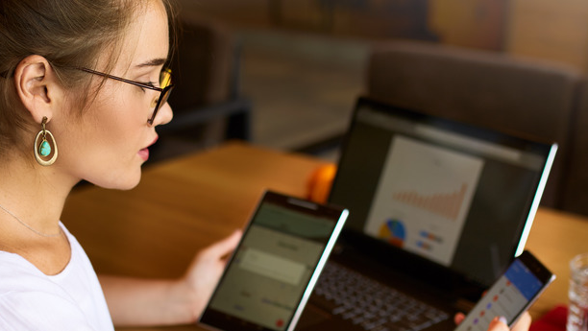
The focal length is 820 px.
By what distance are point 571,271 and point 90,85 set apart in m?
0.75

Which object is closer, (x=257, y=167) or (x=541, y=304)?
(x=541, y=304)

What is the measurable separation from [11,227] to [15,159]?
82 millimetres

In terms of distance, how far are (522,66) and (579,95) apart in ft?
0.57

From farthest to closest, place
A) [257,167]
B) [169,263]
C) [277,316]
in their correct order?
[257,167] > [169,263] > [277,316]

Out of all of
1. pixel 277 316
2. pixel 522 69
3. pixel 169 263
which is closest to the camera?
pixel 277 316

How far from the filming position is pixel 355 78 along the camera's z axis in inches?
246

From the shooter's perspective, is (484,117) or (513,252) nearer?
(513,252)

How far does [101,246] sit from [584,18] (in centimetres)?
406

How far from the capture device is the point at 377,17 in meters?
7.09

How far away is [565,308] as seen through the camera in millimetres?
1271

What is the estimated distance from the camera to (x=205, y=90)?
287cm

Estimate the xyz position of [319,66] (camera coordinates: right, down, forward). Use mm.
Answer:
(203, -796, 6620)

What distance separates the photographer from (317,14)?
7.26 meters

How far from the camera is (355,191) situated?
1.44 m

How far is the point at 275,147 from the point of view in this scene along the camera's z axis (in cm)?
452

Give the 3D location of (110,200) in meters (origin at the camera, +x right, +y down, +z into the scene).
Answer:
(-0.39, 0.07, 1.71)

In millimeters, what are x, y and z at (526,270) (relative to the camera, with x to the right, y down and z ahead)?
(296, 134, 1058)

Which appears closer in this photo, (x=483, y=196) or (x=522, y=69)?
(x=483, y=196)

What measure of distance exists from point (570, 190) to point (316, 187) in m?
0.95

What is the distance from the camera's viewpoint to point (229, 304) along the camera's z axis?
1.20m

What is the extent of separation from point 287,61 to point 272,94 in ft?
3.76

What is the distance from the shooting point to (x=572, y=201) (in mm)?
2276
